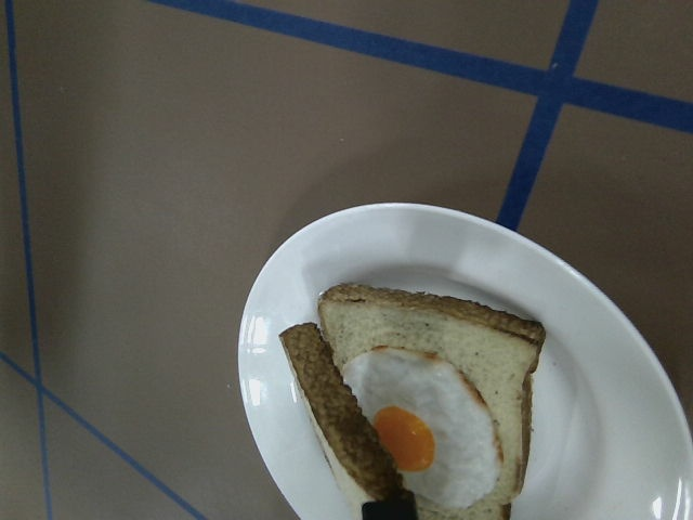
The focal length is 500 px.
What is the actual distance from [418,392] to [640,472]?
0.095 metres

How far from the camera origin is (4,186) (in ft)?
1.481

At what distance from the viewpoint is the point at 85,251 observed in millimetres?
411

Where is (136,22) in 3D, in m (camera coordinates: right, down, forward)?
(-0.131, -0.147, 0.311)

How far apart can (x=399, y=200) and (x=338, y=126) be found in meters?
0.050

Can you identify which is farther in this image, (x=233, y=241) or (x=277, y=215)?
(x=233, y=241)

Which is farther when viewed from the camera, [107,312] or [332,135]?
[107,312]

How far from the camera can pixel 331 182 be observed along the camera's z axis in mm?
268

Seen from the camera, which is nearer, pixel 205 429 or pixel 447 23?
pixel 447 23

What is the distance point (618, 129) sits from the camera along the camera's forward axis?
19.4 cm

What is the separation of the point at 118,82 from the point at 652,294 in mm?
334

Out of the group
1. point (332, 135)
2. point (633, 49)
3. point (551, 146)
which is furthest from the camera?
point (332, 135)

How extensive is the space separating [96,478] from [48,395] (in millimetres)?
99

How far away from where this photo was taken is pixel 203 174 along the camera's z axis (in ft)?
1.039

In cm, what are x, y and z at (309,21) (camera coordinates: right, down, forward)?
(-1.9, -11.8, 25.0)

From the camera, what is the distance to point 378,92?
0.790 ft

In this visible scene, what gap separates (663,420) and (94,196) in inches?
15.11

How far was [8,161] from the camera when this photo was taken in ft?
1.432

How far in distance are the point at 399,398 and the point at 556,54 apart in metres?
0.167

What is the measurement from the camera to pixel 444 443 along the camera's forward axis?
238mm

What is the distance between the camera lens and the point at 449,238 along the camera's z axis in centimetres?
21.0

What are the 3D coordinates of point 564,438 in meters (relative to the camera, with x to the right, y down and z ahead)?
(0.100, 0.083, 0.231)

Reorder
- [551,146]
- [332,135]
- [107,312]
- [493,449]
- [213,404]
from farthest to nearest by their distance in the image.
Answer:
[107,312], [213,404], [332,135], [493,449], [551,146]
